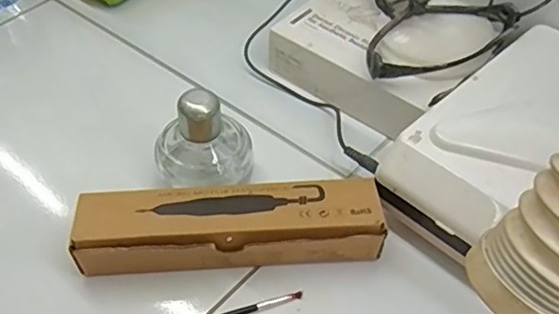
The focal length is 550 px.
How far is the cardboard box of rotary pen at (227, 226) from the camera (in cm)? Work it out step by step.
Edges: (70, 238), (386, 220)
Real span parallel to the image plane ≈ 22.7 cm
Apparent span = √((386 - 70)² + (238 - 220)²) = 317 px
Distance from the camera = focal length · real span / apparent span = 550 · 22.7 / 317 = 39.4 cm
